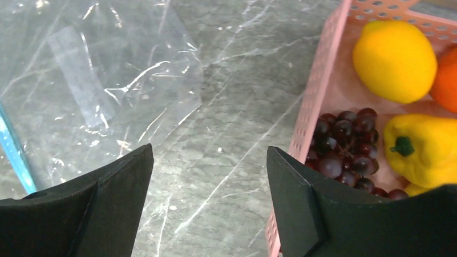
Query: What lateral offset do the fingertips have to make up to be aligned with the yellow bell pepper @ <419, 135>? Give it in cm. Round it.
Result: Right by 20 cm.
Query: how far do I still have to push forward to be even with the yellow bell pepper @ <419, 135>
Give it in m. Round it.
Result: About 0.06 m.
